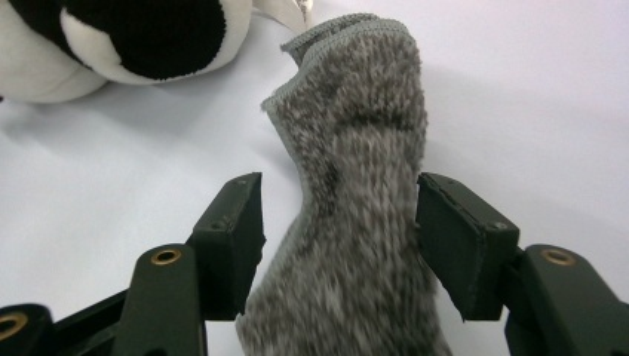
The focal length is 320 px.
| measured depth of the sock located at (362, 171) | 11.4 centimeters |
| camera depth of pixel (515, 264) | 7.0 centimeters |
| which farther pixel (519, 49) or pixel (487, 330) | pixel (519, 49) |
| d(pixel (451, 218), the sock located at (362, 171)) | 4.0 centimeters |
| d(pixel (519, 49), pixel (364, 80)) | 13.7 centimeters |
